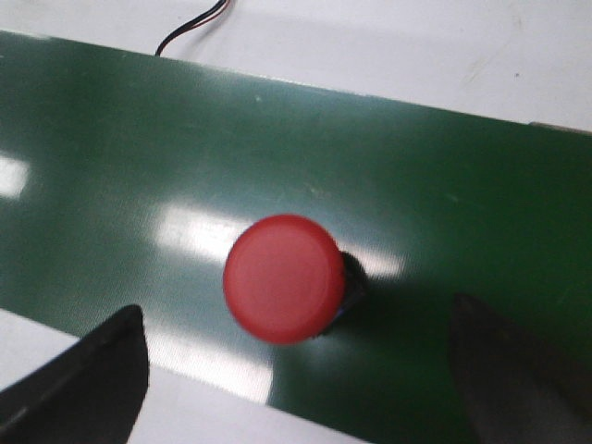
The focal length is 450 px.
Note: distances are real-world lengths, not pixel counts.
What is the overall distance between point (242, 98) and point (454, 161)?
0.346 feet

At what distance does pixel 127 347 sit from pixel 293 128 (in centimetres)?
14.3

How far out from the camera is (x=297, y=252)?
0.110 m

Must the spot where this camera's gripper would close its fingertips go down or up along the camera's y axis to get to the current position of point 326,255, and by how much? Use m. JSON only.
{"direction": "up", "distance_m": 0.021}

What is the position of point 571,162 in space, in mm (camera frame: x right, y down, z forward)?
(117, -21, 194)

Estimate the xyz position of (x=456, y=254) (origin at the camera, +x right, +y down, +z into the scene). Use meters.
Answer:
(0.070, 0.019, 0.196)

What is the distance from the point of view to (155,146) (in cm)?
23.2

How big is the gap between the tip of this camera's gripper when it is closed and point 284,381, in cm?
9.4

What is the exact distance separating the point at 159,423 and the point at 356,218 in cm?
18.2

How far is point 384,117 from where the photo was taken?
212mm

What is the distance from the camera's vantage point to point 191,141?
22.9cm

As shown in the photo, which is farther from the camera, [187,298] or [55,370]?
[187,298]

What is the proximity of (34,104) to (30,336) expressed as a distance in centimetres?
15.6

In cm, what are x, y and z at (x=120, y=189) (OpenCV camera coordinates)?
(-8.7, -1.1, 23.2)

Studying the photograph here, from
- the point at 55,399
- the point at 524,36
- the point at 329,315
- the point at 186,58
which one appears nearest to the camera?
the point at 55,399

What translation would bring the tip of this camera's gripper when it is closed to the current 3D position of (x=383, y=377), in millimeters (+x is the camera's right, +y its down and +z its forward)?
(35, 38, 77)

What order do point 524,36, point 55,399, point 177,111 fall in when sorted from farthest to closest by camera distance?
point 524,36 → point 177,111 → point 55,399

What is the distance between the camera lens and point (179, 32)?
1.012 ft

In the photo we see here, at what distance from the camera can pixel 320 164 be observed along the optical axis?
0.214 metres

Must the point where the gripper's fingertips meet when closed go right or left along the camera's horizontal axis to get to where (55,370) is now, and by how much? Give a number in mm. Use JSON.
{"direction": "left", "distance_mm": 46}

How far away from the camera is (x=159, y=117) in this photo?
235mm

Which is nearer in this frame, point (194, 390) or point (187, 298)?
point (187, 298)

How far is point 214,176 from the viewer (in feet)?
0.733

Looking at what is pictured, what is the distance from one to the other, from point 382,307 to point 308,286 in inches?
3.92

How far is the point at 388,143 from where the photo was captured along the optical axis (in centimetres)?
21.0

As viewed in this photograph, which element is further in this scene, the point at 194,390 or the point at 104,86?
the point at 194,390
